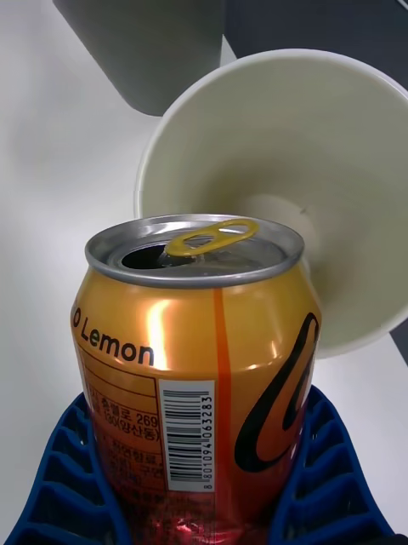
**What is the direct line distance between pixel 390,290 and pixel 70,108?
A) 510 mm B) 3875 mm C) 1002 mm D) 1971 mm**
A) 510 mm

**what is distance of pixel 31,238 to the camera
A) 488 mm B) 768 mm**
A) 488 mm

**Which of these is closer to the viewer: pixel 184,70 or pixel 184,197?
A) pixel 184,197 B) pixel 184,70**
A) pixel 184,197

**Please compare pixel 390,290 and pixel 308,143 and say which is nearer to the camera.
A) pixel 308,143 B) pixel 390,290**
B) pixel 390,290

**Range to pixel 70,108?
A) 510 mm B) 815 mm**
A) 510 mm

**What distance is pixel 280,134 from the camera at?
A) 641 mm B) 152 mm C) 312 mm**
C) 312 mm

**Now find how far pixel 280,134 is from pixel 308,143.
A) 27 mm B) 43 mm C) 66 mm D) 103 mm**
A) 27 mm

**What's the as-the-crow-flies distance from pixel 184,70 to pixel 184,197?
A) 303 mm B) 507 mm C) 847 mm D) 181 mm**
D) 181 mm

